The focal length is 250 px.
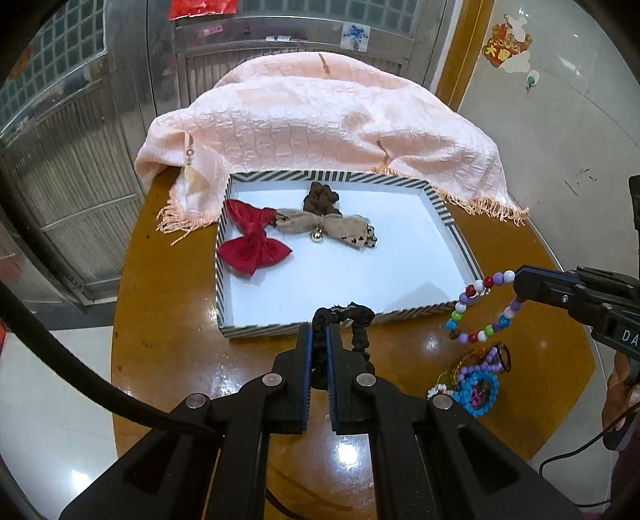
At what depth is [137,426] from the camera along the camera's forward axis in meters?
0.160

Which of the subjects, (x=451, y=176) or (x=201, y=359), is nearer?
(x=201, y=359)

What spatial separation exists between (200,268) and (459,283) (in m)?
0.350

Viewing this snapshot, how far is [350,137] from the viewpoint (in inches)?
14.47

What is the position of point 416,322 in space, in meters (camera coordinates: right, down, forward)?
(0.115, 0.064, 0.273)

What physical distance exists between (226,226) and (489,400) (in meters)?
0.389

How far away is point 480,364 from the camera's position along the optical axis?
245mm

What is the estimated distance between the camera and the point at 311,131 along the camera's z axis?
340 mm

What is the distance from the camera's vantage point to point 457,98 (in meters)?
0.571

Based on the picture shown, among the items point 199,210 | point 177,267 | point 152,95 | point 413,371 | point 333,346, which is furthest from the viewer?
point 152,95

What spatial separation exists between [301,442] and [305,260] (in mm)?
204

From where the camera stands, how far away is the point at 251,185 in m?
0.341

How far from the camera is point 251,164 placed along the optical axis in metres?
0.372

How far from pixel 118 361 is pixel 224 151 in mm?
340

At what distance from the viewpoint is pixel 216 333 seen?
0.235 meters

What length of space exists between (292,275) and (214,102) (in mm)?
334

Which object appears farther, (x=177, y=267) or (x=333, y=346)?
(x=177, y=267)

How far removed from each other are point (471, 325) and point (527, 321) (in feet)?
0.472

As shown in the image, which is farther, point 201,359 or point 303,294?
point 303,294

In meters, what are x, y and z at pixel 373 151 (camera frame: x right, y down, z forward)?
(0.099, -0.217, 0.410)

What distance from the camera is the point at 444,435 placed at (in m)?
0.050

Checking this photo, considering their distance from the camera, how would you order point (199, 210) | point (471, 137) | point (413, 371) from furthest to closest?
point (471, 137), point (199, 210), point (413, 371)

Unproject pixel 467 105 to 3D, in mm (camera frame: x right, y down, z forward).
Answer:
(482, -536, 567)
